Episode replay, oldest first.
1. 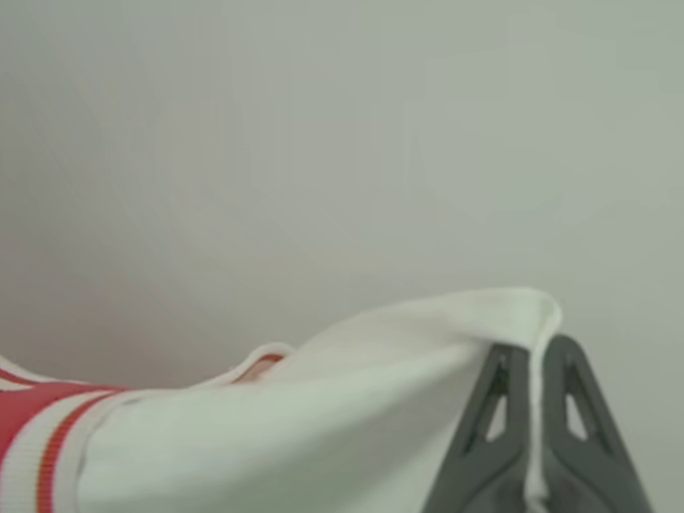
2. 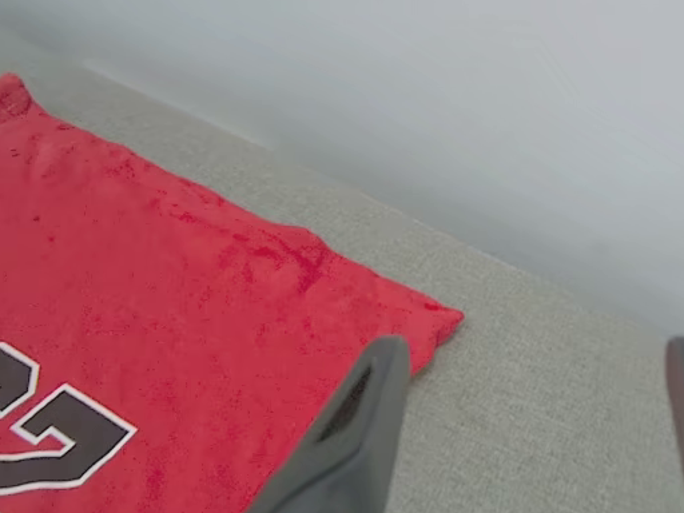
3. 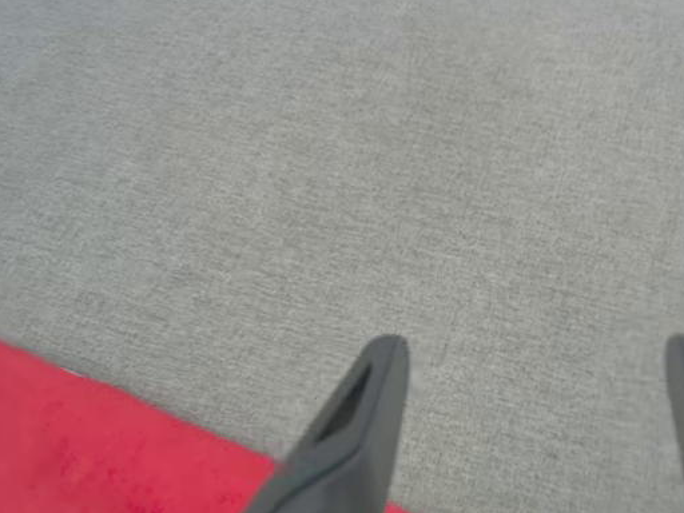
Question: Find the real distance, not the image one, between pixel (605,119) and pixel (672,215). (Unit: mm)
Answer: 58 millimetres

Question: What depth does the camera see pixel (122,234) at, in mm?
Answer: 288 millimetres

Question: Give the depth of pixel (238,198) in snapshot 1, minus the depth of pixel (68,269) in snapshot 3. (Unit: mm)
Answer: 52 millimetres

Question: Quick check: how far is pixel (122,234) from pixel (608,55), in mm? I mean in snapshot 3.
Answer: 224 millimetres

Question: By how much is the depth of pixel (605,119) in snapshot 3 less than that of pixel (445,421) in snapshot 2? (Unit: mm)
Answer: 65 millimetres

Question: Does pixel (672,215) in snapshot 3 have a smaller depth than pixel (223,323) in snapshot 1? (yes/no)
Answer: yes

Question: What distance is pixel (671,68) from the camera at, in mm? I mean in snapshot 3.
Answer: 282 millimetres

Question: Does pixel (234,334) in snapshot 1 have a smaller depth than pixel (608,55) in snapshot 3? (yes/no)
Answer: no

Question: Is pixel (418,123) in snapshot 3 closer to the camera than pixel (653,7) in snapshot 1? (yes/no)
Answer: no

